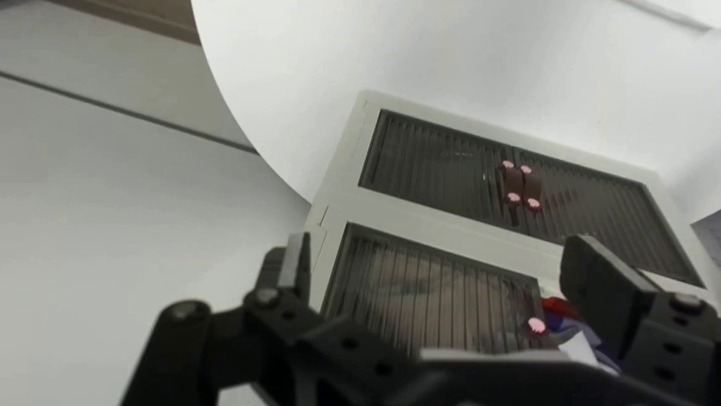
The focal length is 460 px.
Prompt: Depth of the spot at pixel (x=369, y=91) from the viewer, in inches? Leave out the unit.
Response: 27.4

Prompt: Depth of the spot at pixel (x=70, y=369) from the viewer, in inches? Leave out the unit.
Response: 24.6

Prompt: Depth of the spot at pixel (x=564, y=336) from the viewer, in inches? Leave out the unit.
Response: 18.2

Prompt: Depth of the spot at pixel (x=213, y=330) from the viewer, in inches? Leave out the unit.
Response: 4.1

